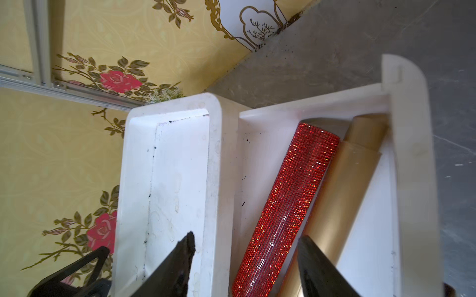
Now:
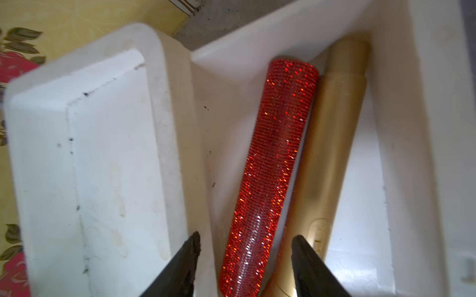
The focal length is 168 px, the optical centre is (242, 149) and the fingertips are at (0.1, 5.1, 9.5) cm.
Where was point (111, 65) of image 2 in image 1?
[189, 112]
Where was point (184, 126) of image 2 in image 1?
[224, 163]
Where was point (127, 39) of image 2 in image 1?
[201, 102]
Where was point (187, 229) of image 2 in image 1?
[215, 237]
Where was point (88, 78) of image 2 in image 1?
[174, 115]
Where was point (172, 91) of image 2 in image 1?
[222, 141]
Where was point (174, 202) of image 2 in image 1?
[210, 215]
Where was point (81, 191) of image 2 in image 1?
[154, 184]
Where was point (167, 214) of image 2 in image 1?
[204, 222]
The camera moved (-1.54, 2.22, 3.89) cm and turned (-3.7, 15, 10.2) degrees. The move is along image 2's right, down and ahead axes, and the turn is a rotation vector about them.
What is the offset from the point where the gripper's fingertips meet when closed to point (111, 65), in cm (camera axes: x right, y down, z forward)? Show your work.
Match in image 1: (189, 112)
Lens distortion: small
Corrected for the turn = (189, 112) rotated by (3.7, -15, -10.2) degrees = (126, 110)
Disparity in y = 110 − 65 = 45 px
Pixels from centre = 110 − 149 = -39 px
Depth = (focal length × move down − pixels from centre × move ahead) ÷ disparity = (168 × 2.22 − (-39) × 3.89) ÷ 45 = (372.96 − (-151.71)) ÷ 45 = 524.67 ÷ 45 = 11.7 cm
Right of the camera ≈ -9.2 cm
Down from the camera ≈ -5.5 cm
Offset = (right, down, depth) − fingertips = (-9.2, -5.5, 11.7) − (0.1, 5.1, 9.5) = (-9.3, -10.6, 2.2) cm
Would closing now pinch that exact spot? no
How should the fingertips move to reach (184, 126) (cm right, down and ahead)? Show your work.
Match in image 1: (224, 163)
Lens distortion: small, but non-square pixels can throw off triangulation
Estimated depth ≈ 10.1 cm
Right of the camera = (x − centre x) × depth ÷ focal length = (184 − 242) × 10.1 ÷ 168 = -3.5 cm
Down from the camera = (y − centre y) × depth ÷ focal length = (126 − 149) × 10.1 ÷ 168 = -1.4 cm
Offset = (right, down, depth) − fingertips = (-3.5, -1.4, 10.1) − (0.1, 5.1, 9.5) = (-3.6, -6.5, 0.6) cm
Would closing now pinch that exact spot? no
